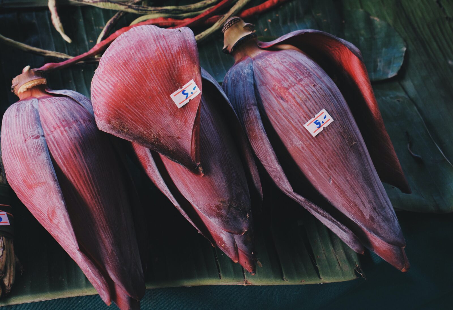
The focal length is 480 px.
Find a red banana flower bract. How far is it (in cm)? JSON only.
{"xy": [340, 144], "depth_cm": 38.3}
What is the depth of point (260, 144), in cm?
38.2
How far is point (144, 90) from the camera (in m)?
0.335
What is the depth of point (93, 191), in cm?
36.5
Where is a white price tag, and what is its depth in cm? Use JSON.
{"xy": [185, 93], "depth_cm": 33.8}
